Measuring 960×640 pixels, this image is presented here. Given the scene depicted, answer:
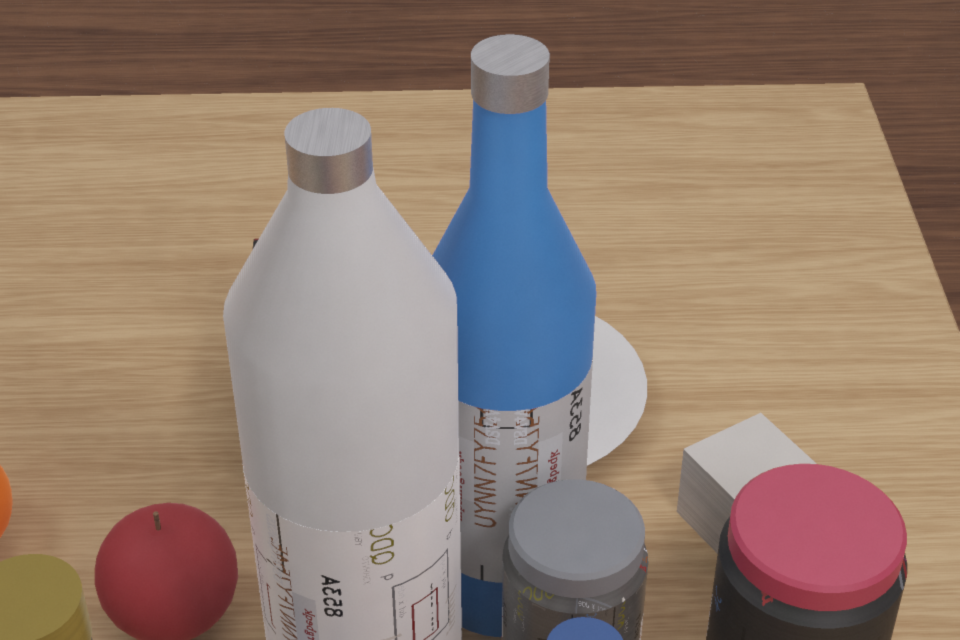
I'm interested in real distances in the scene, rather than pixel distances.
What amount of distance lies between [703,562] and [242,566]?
0.232 m

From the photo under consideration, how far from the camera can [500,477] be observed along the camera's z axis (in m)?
0.723

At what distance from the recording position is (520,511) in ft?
2.305

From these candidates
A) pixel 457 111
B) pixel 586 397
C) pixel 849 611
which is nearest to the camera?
pixel 849 611

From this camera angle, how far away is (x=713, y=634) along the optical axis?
2.342ft

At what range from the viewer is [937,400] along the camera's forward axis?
0.921 m

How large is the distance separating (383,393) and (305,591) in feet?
0.377

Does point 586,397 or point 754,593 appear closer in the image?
point 754,593

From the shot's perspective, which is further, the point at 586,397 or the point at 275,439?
the point at 586,397

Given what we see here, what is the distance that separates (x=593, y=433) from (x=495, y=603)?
140mm

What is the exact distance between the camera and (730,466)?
81.8 cm

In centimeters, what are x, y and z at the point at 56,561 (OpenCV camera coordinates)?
(-11.2, 6.4, 43.4)

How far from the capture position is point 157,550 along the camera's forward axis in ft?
2.483

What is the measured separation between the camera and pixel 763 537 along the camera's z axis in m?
0.672

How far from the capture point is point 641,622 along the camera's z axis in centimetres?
72.3

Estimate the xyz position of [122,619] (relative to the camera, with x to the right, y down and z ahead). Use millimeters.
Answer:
(-165, 138, 762)

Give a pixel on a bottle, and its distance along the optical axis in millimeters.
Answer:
[347,403], 595 millimeters

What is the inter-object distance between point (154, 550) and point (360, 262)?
0.792 ft
